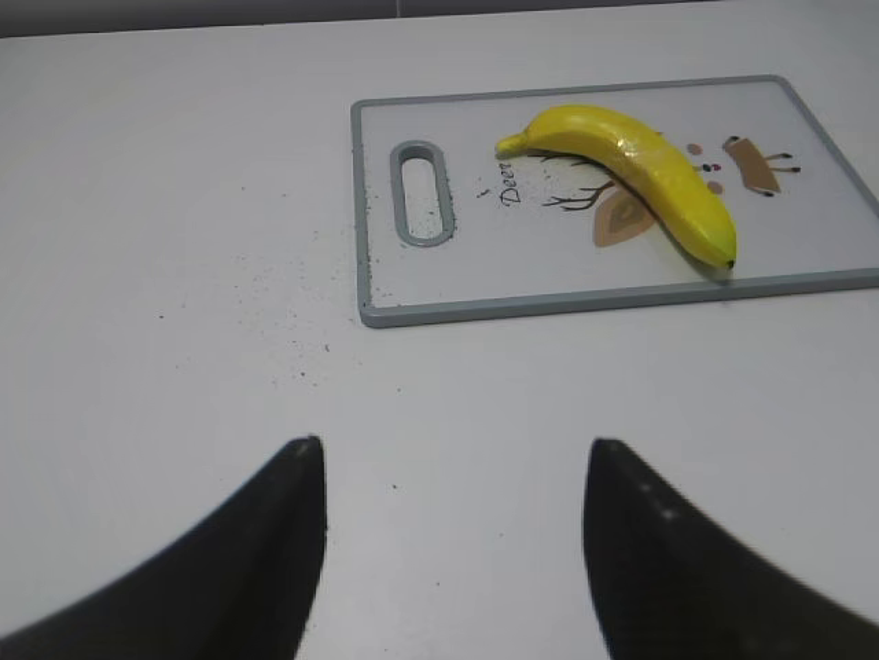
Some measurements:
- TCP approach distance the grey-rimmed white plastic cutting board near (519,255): 33.7 centimeters
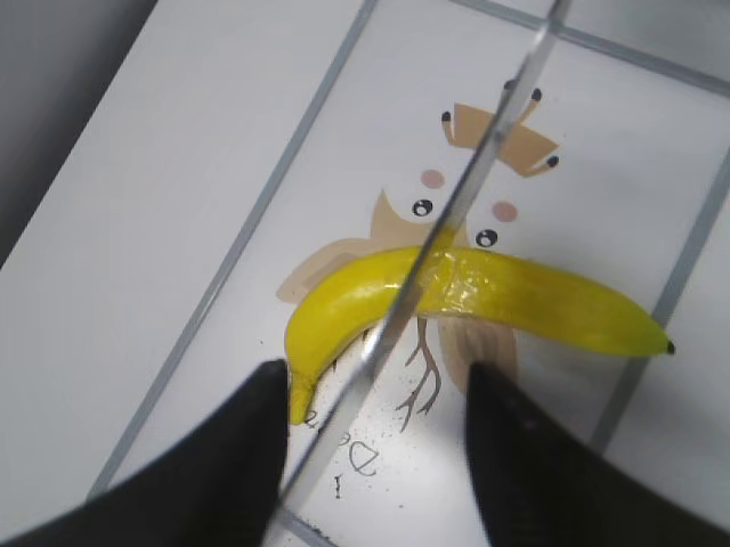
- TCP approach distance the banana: 13.5 centimeters
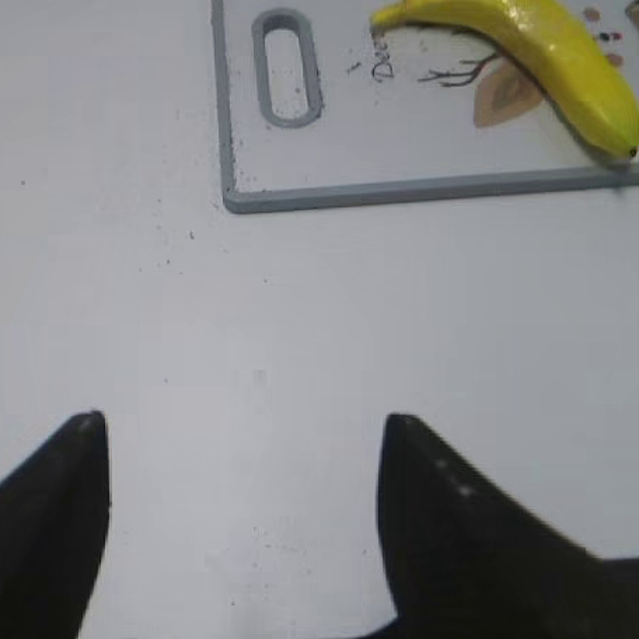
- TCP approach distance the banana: 37.8 centimeters
